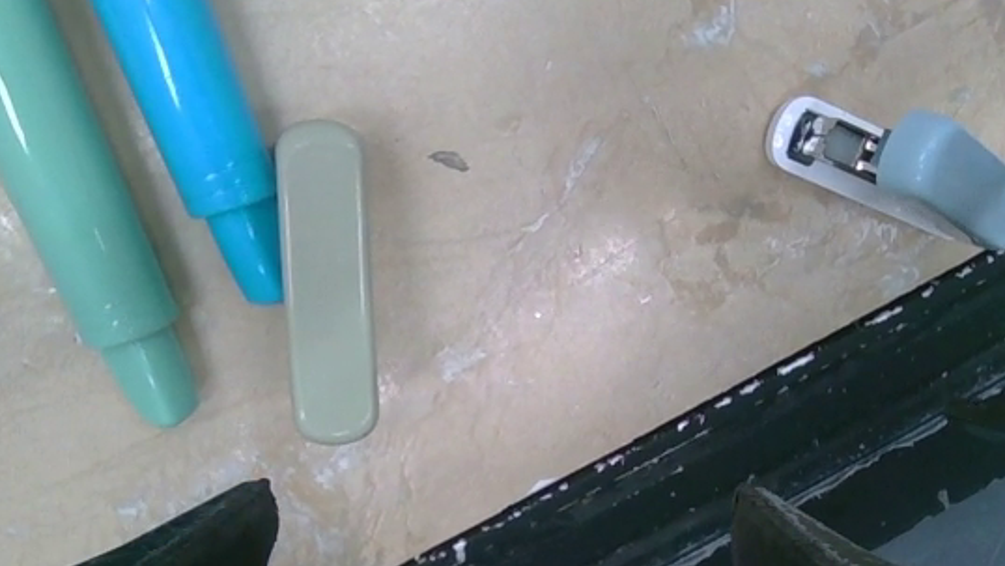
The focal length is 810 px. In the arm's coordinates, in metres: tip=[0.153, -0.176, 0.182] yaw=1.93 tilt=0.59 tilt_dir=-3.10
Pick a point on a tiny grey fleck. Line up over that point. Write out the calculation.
Tiny grey fleck: at (449, 157)
Going straight down, the gripper lands at: (428, 305)
Error right in the picture ≈ 0.009 m
Error up in the picture ≈ 0.055 m
Picture right, in the arm's axes = (cos(yaw), sin(yaw)) = (cos(1.93), sin(1.93)) = (-0.352, 0.936)
Picture up, in the arm's axes = (-sin(yaw), cos(yaw)) = (-0.936, -0.352)
Move = error right × picture right + error up × picture up = 0.009 × (-0.352, 0.936) + 0.055 × (-0.936, -0.352) = (-0.055, -0.011) m
Target = tip + move = (0.153, -0.176) + (-0.055, -0.011) = (0.098, -0.187) m
Length of the move = √((-0.055)² + (-0.011)²) = 0.056 m
Already lined up (within 0.02 m)? 0.056 ≥ 0.02, so no
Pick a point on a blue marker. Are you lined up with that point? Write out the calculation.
Blue marker: at (172, 81)
Going straight down, the gripper lands at: (428, 305)
Error right in the picture ≈ -0.077 m
Error up in the picture ≈ 0.079 m
Picture right, in the arm's axes = (cos(yaw), sin(yaw)) = (cos(1.93), sin(1.93)) = (-0.352, 0.936)
Picture up, in the arm's axes = (-sin(yaw), cos(yaw)) = (-0.936, -0.352)
Move = error right × picture right + error up × picture up = -0.077 × (-0.352, 0.936) + 0.079 × (-0.936, -0.352) = (-0.047, -0.100) m
Target = tip + move = (0.153, -0.176) + (-0.047, -0.100) = (0.106, -0.276) m
Length of the move = √((-0.047)² + (-0.100)²) = 0.110 m
Lined up (within 0.02 m)? 0.110 ≥ 0.02, so no
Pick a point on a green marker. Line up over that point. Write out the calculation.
Green marker: at (42, 155)
Going straight down, the gripper lands at: (428, 305)
Error right in the picture ≈ -0.117 m
Error up in the picture ≈ 0.057 m
Picture right, in the arm's axes = (cos(yaw), sin(yaw)) = (cos(1.93), sin(1.93)) = (-0.352, 0.936)
Picture up, in the arm's axes = (-sin(yaw), cos(yaw)) = (-0.936, -0.352)
Move = error right × picture right + error up × picture up = -0.117 × (-0.352, 0.936) + 0.057 × (-0.936, -0.352) = (-0.012, -0.130) m
Target = tip + move = (0.153, -0.176) + (-0.012, -0.130) = (0.141, -0.306) m
Length of the move = √((-0.012)² + (-0.130)²) = 0.131 m
Already lined up (within 0.02 m)? 0.131 ≥ 0.02, so no
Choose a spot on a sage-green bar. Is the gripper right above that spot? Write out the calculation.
Sage-green bar: at (327, 277)
Going straight down, the gripper lands at: (428, 305)
Error right in the picture ≈ -0.035 m
Error up in the picture ≈ 0.021 m
Picture right, in the arm's axes = (cos(yaw), sin(yaw)) = (cos(1.93), sin(1.93)) = (-0.352, 0.936)
Picture up, in the arm's axes = (-sin(yaw), cos(yaw)) = (-0.936, -0.352)
Move = error right × picture right + error up × picture up = -0.035 × (-0.352, 0.936) + 0.021 × (-0.936, -0.352) = (-0.007, -0.040) m
Target = tip + move = (0.153, -0.176) + (-0.007, -0.040) = (0.146, -0.216) m
Length of the move = √((-0.007)² + (-0.040)²) = 0.041 m
Lined up (within 0.02 m)? 0.041 ≥ 0.02, so no
